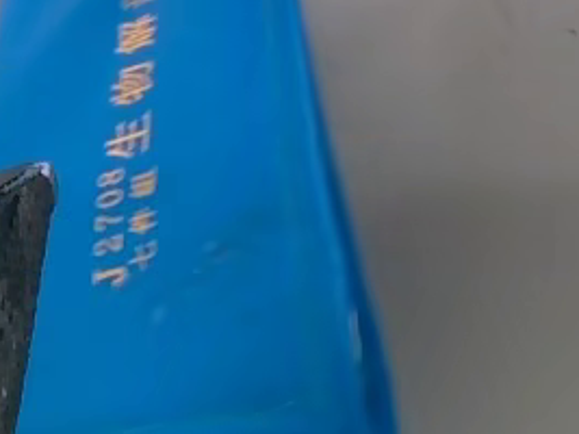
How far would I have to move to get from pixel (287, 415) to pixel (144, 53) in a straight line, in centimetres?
Around 10.2 cm.
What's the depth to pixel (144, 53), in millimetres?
It's about 208 mm away.
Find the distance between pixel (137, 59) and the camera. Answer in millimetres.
208 mm.
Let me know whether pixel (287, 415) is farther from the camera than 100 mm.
yes
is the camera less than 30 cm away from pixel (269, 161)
yes
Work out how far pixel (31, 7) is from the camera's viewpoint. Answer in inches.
It's about 9.1 in away.
